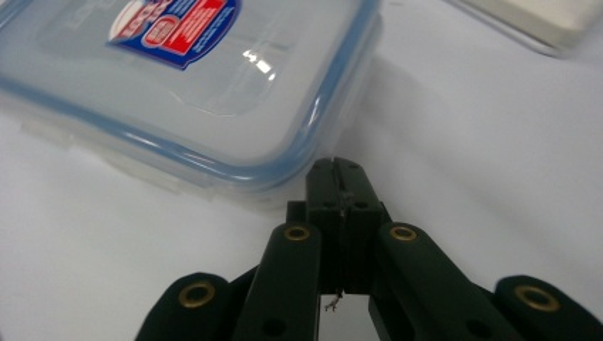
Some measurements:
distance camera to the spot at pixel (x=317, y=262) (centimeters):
6.2
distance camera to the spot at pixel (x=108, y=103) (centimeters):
14.0
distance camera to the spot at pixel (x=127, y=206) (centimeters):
13.0
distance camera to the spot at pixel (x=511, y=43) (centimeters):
15.3
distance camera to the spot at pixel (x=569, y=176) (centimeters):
12.3
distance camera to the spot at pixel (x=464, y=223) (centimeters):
11.9
